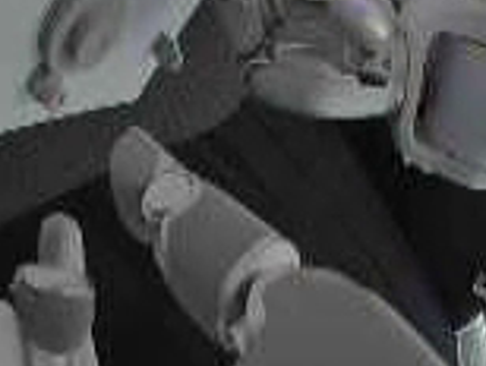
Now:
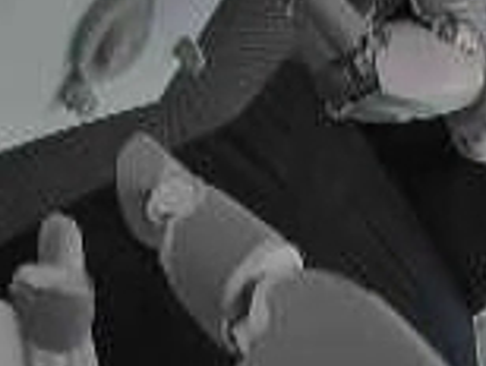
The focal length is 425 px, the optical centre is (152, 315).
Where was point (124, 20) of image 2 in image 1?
[95, 11]
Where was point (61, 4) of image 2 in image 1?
out of view
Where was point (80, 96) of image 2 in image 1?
[49, 89]
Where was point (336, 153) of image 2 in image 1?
[321, 162]
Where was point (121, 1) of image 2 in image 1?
out of view
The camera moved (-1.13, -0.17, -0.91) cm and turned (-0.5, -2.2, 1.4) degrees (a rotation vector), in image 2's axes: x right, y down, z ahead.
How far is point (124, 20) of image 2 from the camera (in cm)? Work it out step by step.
Same point in image 1: (95, 11)
Lens distortion: too large to triangulate
Estimated depth ~ 21.8 cm
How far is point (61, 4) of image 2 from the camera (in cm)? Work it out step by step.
Same point in image 1: out of view, so can't triangulate
Estimated depth ~ 19.0 cm
